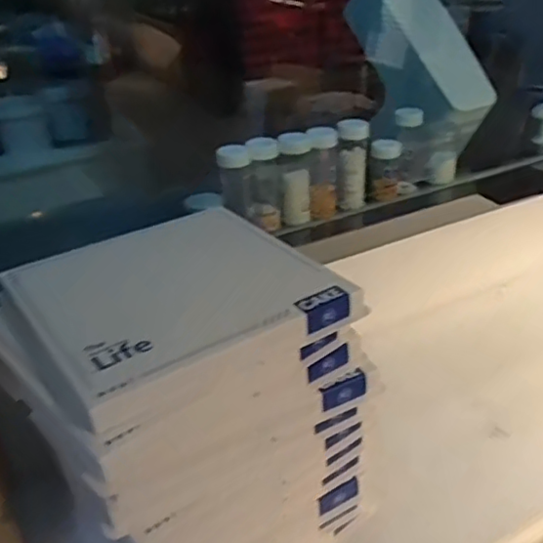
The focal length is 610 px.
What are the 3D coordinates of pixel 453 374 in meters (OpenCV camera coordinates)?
(0.370, 0.209, 1.212)

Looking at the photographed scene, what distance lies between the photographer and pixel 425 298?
1.188 metres

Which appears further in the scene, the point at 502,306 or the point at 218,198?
the point at 502,306

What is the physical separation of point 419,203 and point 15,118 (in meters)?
1.774

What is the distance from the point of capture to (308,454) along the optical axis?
615mm

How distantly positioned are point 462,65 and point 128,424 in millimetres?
884

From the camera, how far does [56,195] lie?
7.235 feet

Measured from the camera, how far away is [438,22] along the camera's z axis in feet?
3.578

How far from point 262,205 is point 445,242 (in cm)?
41.3

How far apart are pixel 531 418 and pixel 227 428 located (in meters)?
0.858

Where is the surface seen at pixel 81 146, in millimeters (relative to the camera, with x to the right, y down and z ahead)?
(-674, -444, 2233)

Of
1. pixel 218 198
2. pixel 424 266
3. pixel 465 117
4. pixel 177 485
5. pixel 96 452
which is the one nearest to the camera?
pixel 96 452

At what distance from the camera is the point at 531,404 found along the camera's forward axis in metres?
1.180

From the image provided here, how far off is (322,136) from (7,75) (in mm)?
1768

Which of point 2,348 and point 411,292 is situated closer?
point 2,348

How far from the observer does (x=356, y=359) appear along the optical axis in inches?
24.11

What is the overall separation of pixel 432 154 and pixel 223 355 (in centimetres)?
63.6

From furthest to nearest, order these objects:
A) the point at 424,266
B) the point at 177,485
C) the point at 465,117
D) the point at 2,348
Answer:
the point at 424,266 > the point at 465,117 > the point at 2,348 > the point at 177,485

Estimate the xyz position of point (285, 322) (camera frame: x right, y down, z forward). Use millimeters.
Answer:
(13, 46, 548)

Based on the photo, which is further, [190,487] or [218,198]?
[218,198]

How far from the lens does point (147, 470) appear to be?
0.512 meters

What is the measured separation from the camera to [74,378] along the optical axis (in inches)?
19.46

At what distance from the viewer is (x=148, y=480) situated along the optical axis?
1.694 feet
